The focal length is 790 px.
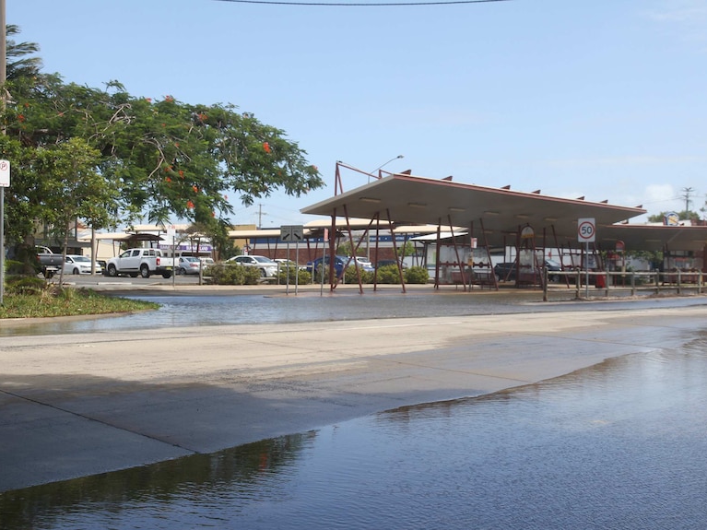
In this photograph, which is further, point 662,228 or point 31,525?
point 662,228

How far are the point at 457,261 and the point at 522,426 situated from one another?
1399 inches

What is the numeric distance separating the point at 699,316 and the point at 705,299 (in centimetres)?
1228

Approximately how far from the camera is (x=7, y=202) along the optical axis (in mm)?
19487

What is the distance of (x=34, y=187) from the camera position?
1943 centimetres

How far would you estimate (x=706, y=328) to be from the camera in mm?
17448

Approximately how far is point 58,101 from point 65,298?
25.9ft

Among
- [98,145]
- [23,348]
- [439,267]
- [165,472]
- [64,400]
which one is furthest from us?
[439,267]

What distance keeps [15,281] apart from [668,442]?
18159mm

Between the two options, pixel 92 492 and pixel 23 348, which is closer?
pixel 92 492

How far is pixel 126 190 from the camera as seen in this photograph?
2368 centimetres

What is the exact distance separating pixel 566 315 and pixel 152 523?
57.9 feet

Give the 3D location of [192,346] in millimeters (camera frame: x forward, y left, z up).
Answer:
(12453, 2548, -1282)

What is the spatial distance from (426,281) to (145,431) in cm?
4290

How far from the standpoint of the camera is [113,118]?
24519 mm

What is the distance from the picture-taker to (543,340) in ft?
47.1

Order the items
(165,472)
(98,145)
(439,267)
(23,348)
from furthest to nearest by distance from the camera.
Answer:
(439,267)
(98,145)
(23,348)
(165,472)

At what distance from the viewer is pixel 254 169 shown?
97.4 feet

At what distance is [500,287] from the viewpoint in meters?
44.5

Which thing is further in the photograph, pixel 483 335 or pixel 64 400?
pixel 483 335

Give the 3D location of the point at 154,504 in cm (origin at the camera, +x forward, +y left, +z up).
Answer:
(487, 123, -148)

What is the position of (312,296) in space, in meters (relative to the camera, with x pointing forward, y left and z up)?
(30.45, 1.57, -1.21)

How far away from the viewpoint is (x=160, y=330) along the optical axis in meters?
15.2
